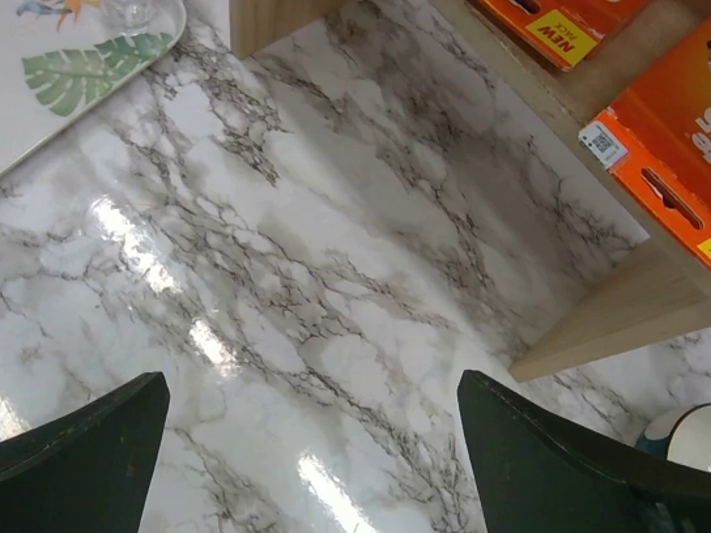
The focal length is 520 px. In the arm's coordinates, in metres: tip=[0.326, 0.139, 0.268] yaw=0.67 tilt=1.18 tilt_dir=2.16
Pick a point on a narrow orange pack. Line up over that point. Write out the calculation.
Narrow orange pack: at (672, 136)
Where the gripper would land: (265, 442)
Offset right in the image ≈ 0.160 m
Offset up in the image ≈ 0.113 m
Image right, in the arm's axes = (cos(yaw), sin(yaw)) = (cos(0.67), sin(0.67)) = (0.784, 0.621)
Image up, in the arm's axes = (-sin(yaw), cos(yaw)) = (-0.621, 0.784)
Move = offset right × image right + offset up × image up = 0.160 × (0.784, 0.621) + 0.113 × (-0.621, 0.784) = (0.055, 0.188) m
Goal = tip + move = (0.326, 0.139) + (0.055, 0.188) = (0.381, 0.327) m
Distance to move = √(0.055² + 0.188²) = 0.196 m
Lined up before moving (within 0.02 m)? 0.196 ≥ 0.02, so no
